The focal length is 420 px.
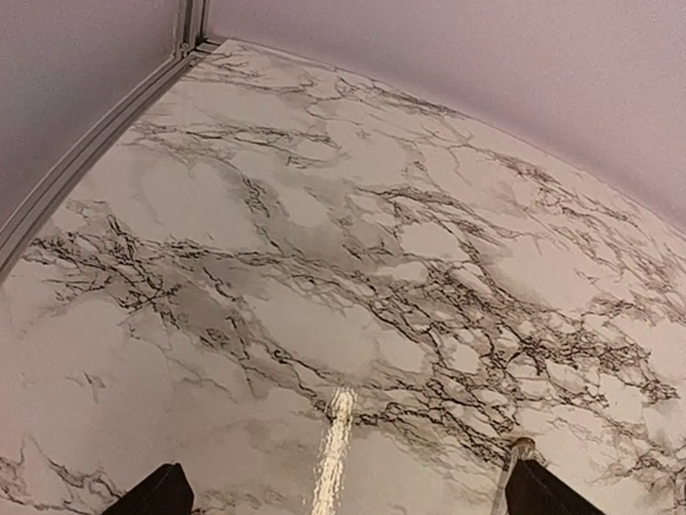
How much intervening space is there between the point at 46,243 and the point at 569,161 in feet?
1.95

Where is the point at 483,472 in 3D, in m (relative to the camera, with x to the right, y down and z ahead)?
(0.082, 0.124, 0.209)

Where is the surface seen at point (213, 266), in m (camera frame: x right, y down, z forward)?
(-0.080, 0.005, 0.249)

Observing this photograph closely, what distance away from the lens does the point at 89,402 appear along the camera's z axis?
17.5 cm

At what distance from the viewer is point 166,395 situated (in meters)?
0.19

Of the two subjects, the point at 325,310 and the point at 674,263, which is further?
the point at 674,263

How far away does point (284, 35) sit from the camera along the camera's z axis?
478mm

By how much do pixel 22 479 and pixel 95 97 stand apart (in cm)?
34.0

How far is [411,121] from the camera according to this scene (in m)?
0.43

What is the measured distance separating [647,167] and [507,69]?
0.900 ft

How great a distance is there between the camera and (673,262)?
44.2cm

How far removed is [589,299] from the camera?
1.093 feet

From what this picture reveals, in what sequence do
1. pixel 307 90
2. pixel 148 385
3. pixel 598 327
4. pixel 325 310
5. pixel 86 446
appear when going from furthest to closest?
pixel 307 90 → pixel 598 327 → pixel 325 310 → pixel 148 385 → pixel 86 446

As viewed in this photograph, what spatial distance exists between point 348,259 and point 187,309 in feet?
0.37

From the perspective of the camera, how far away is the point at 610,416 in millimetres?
258

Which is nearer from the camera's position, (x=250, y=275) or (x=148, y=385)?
(x=148, y=385)

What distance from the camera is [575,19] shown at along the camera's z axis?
15.36 inches

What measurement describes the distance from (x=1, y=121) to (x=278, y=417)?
284mm

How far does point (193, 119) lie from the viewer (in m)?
0.33

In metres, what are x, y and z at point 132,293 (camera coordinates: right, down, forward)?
(-0.123, 0.020, 0.221)

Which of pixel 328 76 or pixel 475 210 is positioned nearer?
pixel 475 210

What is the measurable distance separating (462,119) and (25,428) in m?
0.51

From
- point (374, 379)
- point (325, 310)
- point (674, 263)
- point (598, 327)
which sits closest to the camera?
point (374, 379)
